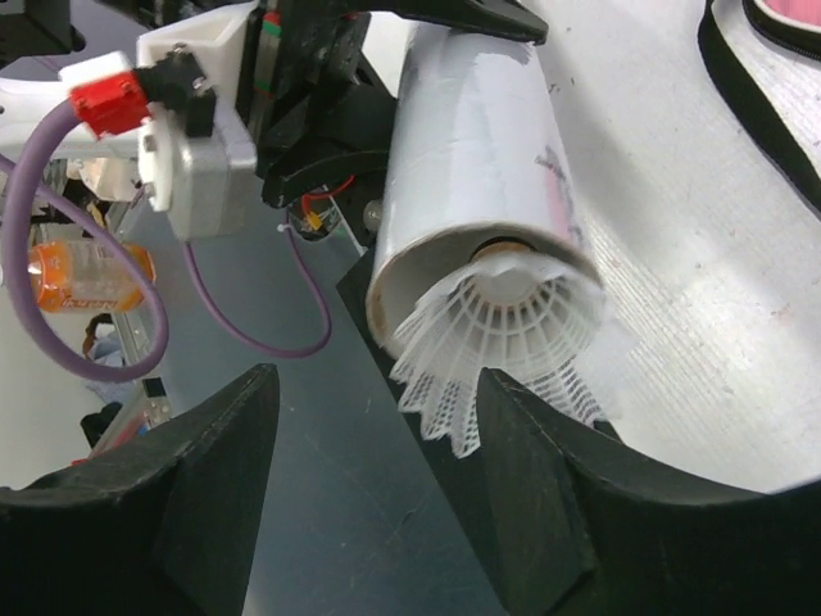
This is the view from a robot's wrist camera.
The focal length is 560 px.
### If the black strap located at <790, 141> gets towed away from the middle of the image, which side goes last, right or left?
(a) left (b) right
a

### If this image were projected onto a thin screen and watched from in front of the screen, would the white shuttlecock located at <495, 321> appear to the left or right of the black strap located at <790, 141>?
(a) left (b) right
a

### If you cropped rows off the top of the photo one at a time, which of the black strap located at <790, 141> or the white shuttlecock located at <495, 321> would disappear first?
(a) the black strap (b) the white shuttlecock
a

